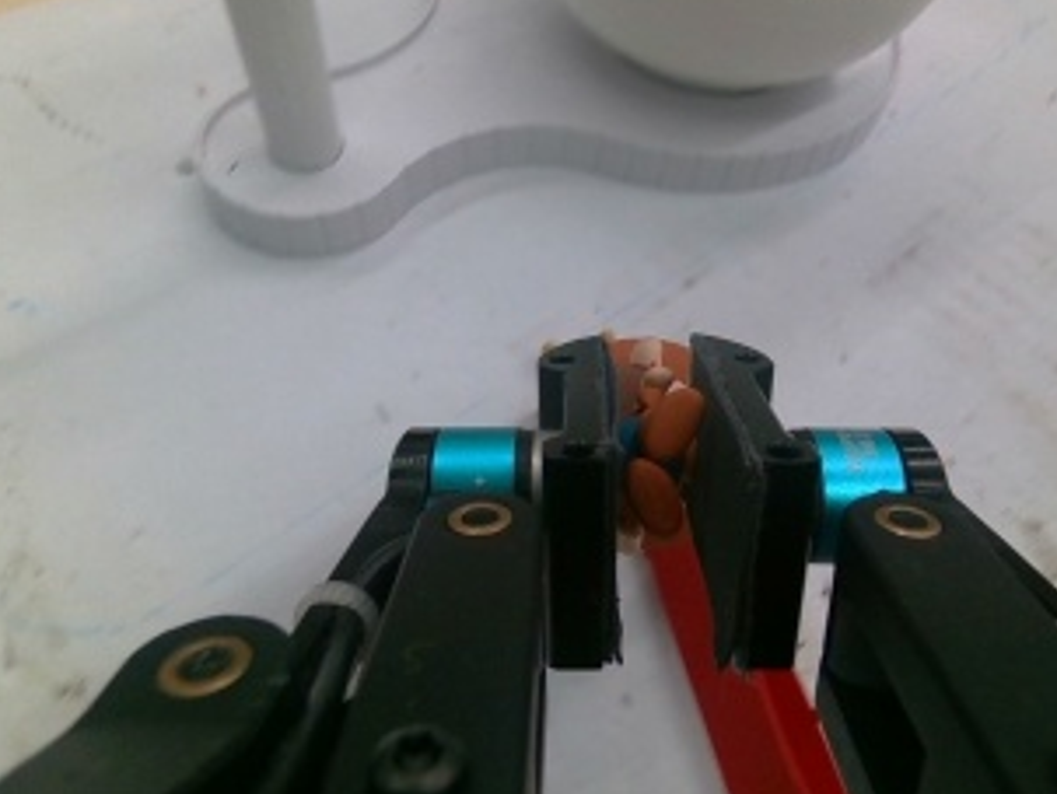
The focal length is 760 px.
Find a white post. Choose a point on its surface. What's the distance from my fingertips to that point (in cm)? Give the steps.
Where the fingertips would meet: pixel (650, 438), depth ≈ 11.2 cm
White post: pixel (295, 117), depth ≈ 19.5 cm
Ahead = object depth − fingertip depth = 19.5 − 11.2 = 8.3 cm
Right of the fingertips ≈ -8.4 cm
Down from the fingertips ≈ -7.8 cm
Straight-line distance = √(ahead² + right² + down²) = √(8.3² + (-8.4)² + (-7.8)²) = 14.2 cm
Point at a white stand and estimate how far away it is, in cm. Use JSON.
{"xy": [502, 92], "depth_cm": 23.2}
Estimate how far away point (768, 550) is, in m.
0.082
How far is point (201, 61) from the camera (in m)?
0.243
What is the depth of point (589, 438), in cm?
8.5
